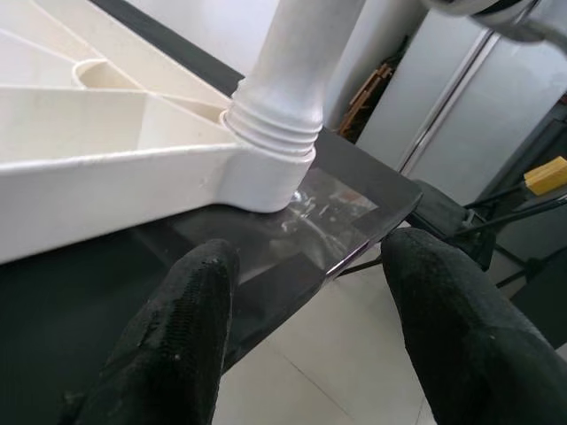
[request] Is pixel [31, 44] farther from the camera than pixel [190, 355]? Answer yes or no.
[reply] Yes
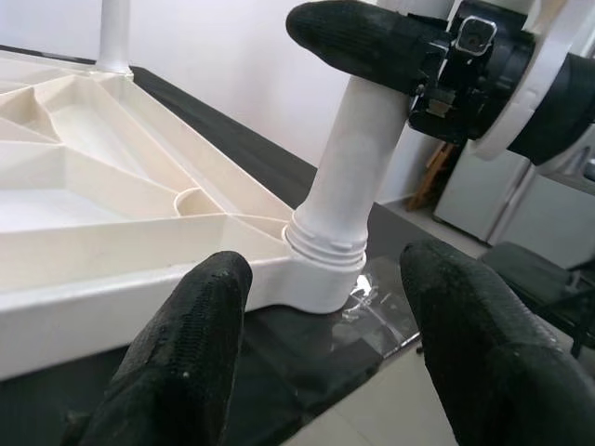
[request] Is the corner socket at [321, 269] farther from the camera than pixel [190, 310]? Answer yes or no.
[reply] Yes
